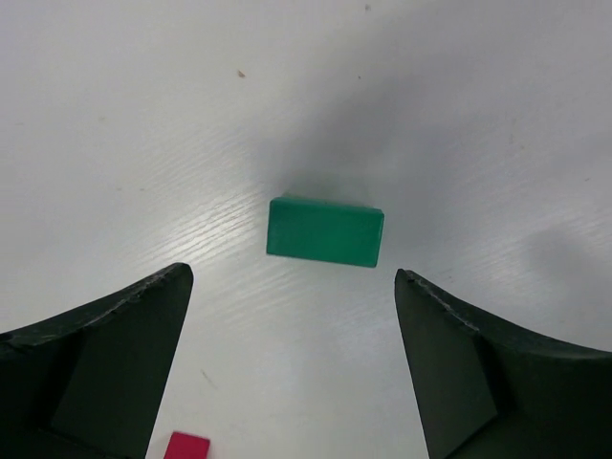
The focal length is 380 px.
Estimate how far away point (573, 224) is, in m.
0.234
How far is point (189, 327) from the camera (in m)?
0.263
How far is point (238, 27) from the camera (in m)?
0.217
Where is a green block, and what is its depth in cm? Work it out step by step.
Pixel: (307, 229)
Edge pixels: (269, 224), (381, 238)
Size in the image = √((381 − 269)² + (238 − 224)²) = 113 px
Physical size ≈ 5.8 cm
Distance = focal length × physical size ÷ size in the image = 380 × 5.8 ÷ 113 = 19.5 cm
